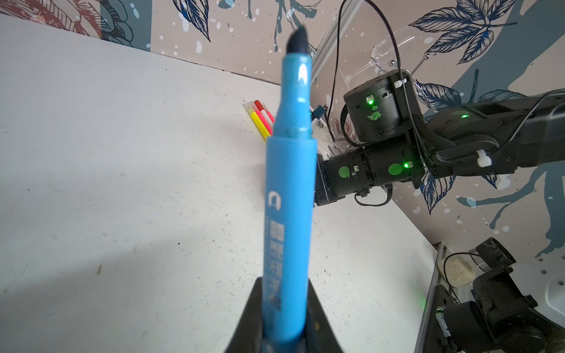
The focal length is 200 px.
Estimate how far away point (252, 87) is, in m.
0.606
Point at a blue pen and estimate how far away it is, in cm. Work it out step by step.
Pixel: (281, 313)
Endpoints: (266, 185), (314, 187)
Apparent size = √((314 − 266)² + (187 − 185)²) = 48 px
True size ≈ 1.4 cm
Depth = focal length × true size ÷ apparent size = 200 × 1.4 ÷ 48 = 5.8 cm
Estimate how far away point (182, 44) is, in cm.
51.0
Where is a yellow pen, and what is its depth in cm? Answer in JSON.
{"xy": [248, 106], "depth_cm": 49.7}
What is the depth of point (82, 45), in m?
0.346
